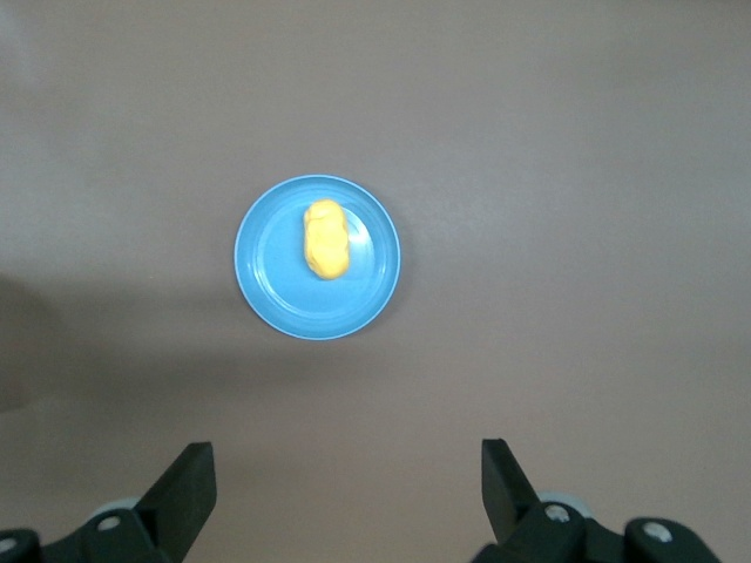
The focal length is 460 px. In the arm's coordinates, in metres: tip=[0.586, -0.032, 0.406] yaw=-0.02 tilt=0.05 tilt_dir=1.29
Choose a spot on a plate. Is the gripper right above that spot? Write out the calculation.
Plate: pixel (303, 305)
Spot straight below the gripper: (362, 309)
Offset right in the image ≈ -0.073 m
Offset up in the image ≈ 0.006 m
Image right, in the arm's axes = (cos(yaw), sin(yaw)) = (cos(-0.02), sin(-0.02)) = (1.000, -0.020)
Image up, in the arm's axes = (-sin(yaw), cos(yaw)) = (0.020, 1.000)
Move = offset right * image right + offset up * image up = -0.073 * (1.000, -0.020) + 0.006 * (0.020, 1.000) = (-0.073, 0.007) m
Target = tip + move = (0.586, -0.032) + (-0.073, 0.007) = (0.513, -0.025) m
Length of the move = sqrt((-0.073)^2 + 0.007^2) = 0.073 m
Lined up (within 0.02 m)? 0.073 >= 0.02, so no
